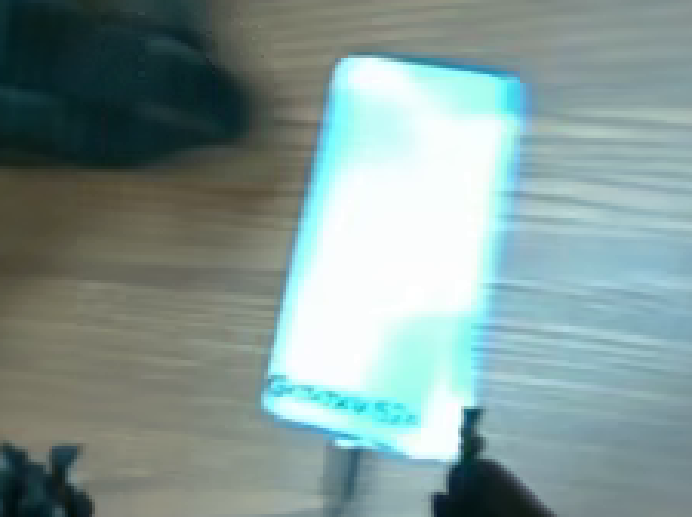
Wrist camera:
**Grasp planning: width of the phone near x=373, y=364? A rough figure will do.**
8cm

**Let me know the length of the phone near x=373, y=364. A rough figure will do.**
16cm

